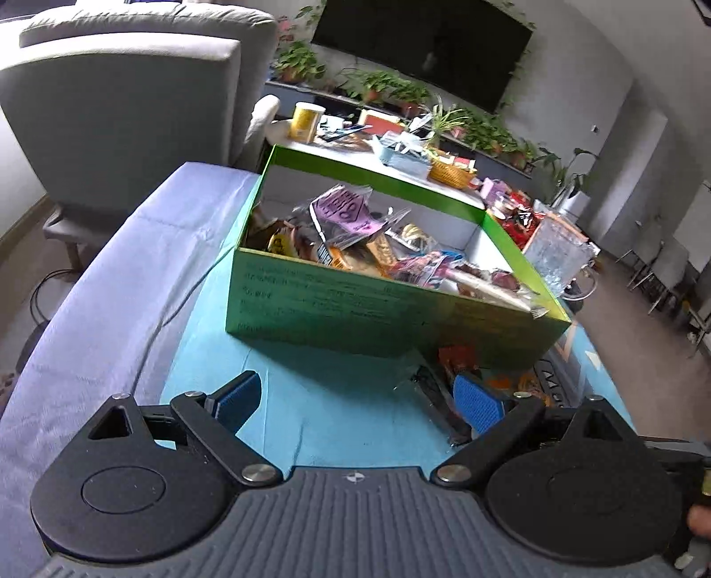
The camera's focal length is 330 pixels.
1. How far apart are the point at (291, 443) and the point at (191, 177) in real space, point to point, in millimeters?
around 328 mm
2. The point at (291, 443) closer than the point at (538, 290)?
yes
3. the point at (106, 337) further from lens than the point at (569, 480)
yes
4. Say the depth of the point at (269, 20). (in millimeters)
around 421 mm
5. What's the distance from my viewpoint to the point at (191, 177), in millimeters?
around 347 mm
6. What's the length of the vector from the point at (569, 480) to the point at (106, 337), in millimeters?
around 233 mm
